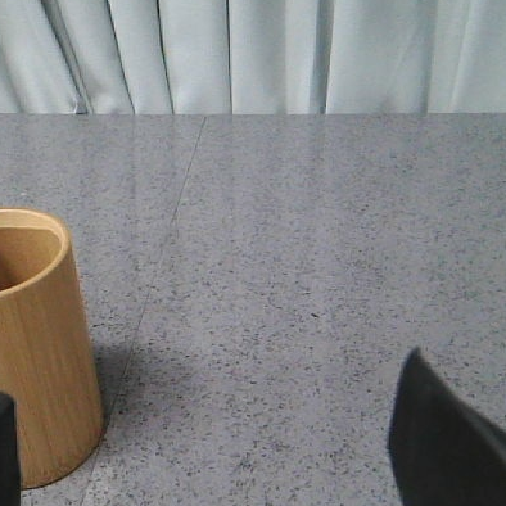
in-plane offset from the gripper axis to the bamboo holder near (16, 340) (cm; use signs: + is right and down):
[-8.2, 6.7]
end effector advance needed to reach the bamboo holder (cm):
15.9
